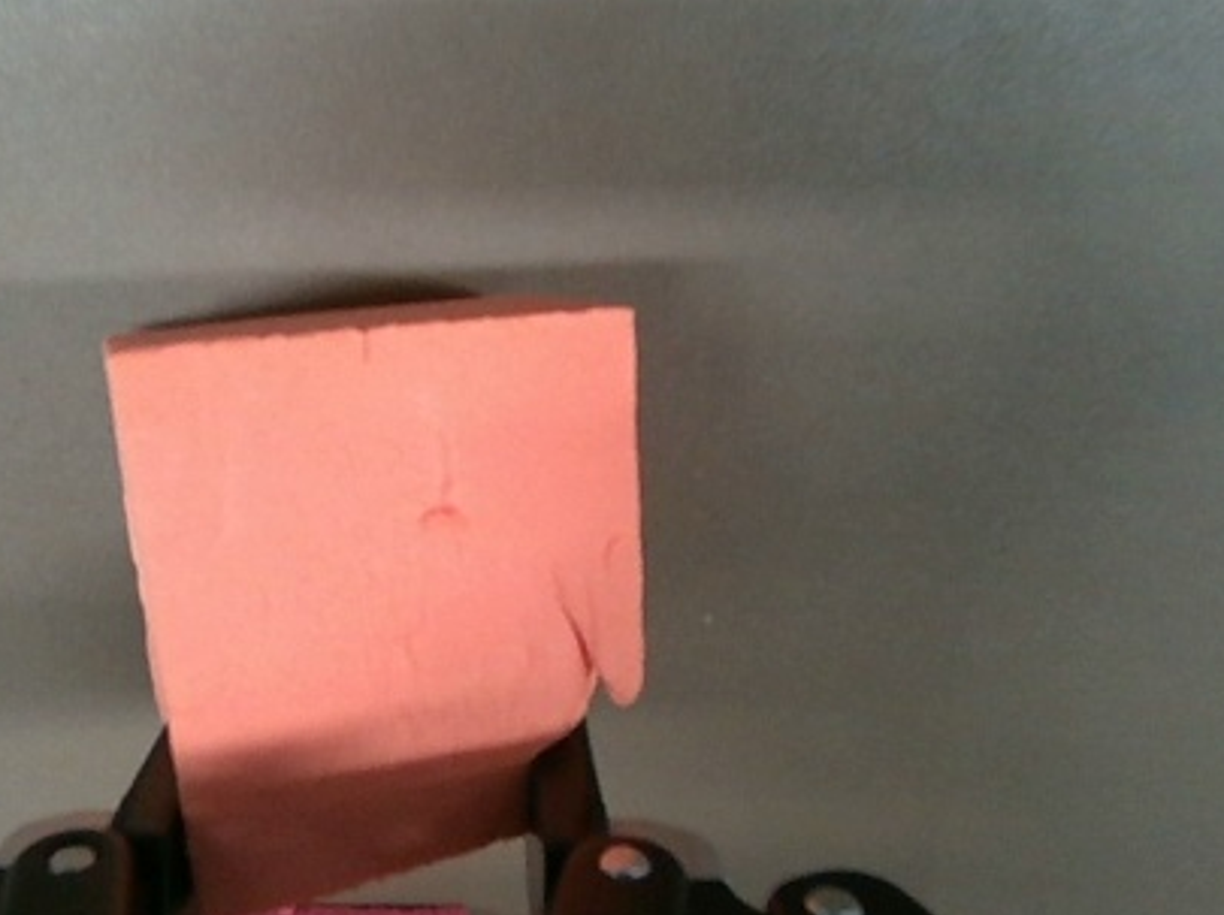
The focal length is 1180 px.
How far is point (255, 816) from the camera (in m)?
0.14
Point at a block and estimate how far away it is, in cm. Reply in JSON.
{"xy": [385, 505], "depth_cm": 13.4}
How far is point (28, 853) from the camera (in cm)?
11.8
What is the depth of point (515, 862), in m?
0.22
